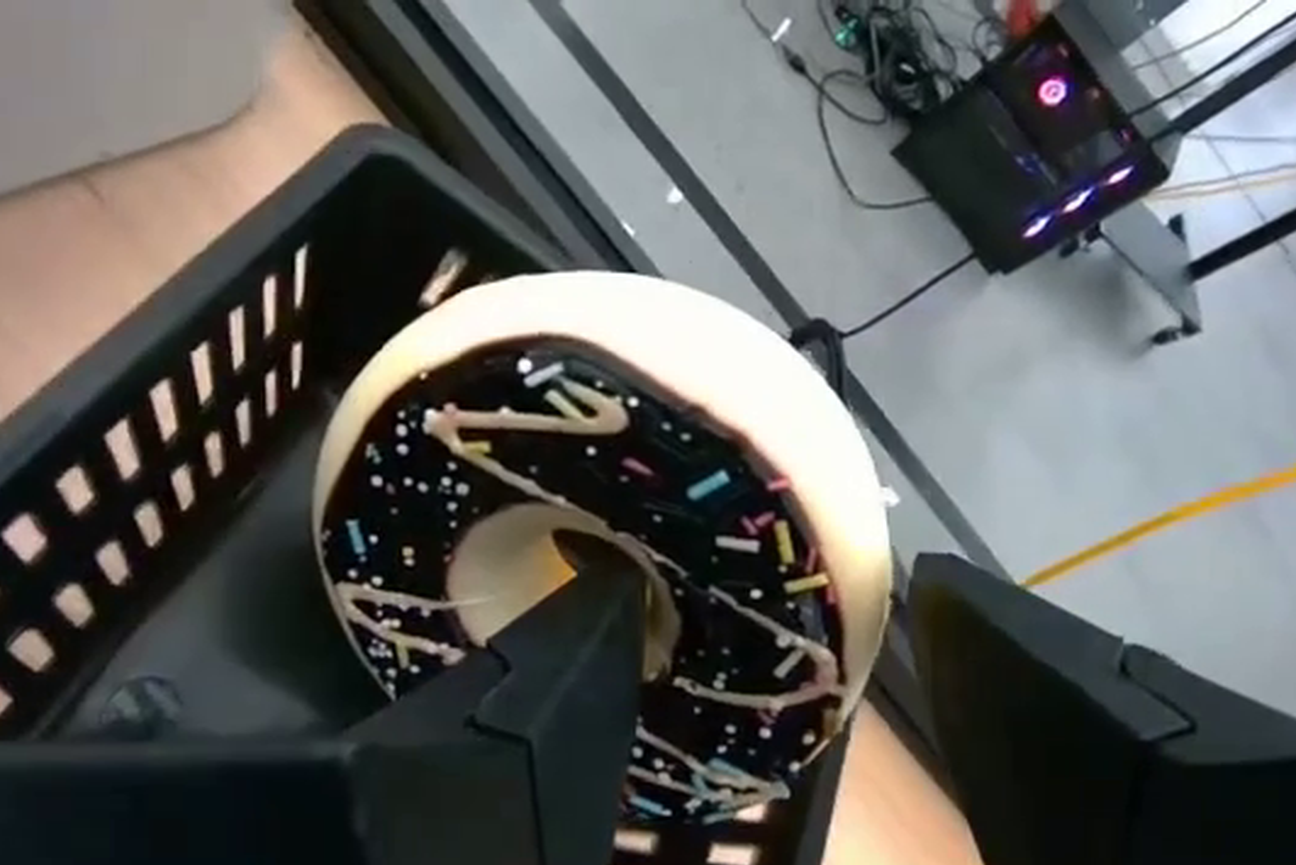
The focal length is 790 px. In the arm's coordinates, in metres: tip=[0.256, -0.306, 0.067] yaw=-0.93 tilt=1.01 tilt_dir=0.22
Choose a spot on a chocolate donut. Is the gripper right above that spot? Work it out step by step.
Chocolate donut: at (729, 556)
Spot straight below the gripper: (774, 577)
Offset right in the picture ≈ -0.013 m
Offset up in the picture ≈ -0.003 m
Picture right, in the arm's axes = (cos(yaw), sin(yaw)) = (cos(-0.93), sin(-0.93)) = (0.598, -0.802)
Picture up, in the arm's axes = (-sin(yaw), cos(yaw)) = (0.802, 0.598)
Move = offset right · picture right + offset up · picture up = -0.013 · (0.598, -0.802) + (-0.003) · (0.802, 0.598) = (-0.010, 0.009) m
New position = tip + move = (0.256, -0.306) + (-0.010, 0.009) = (0.246, -0.297) m
Distance to move = √((-0.010)² + 0.009²) = 0.013 m
Lined up (within 0.02 m)? 0.013 < 0.02, so yes
